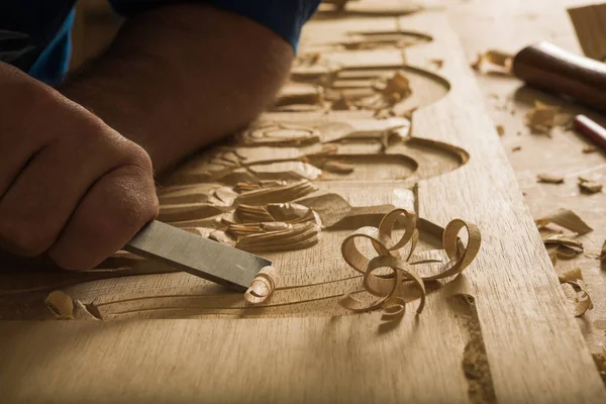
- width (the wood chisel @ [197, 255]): 2.0 centimetres.
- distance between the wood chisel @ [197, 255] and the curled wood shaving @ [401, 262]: 11.2 centimetres.
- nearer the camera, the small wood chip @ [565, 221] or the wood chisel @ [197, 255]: The wood chisel.
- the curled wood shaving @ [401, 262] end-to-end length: 8.4 centimetres.
